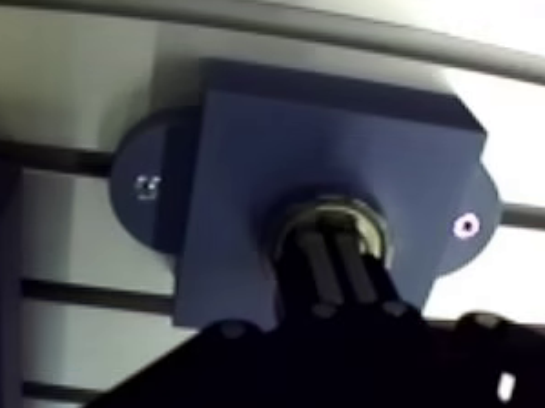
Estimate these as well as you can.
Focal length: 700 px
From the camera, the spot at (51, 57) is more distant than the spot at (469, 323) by 2 inches.
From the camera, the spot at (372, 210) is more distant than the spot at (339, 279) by 1 inch.
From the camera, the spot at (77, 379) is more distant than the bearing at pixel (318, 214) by 3 inches.
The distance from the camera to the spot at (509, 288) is 9 inches.
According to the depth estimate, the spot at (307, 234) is 7 inches from the camera.
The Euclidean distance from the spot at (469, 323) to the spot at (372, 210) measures 2 inches.
